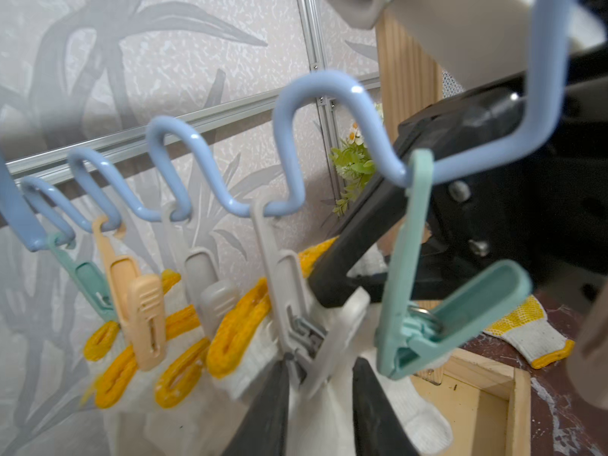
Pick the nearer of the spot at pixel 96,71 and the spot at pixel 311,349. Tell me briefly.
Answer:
The closer one is the spot at pixel 311,349.
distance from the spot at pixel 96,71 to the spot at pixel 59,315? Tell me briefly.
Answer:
Around 0.278 m, point to point.
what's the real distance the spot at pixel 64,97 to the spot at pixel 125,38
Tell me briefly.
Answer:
Close to 0.107 m.
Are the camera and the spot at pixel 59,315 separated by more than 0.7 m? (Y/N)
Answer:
N
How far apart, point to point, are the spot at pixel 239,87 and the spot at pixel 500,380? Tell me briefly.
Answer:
Best guess: 0.592 m.
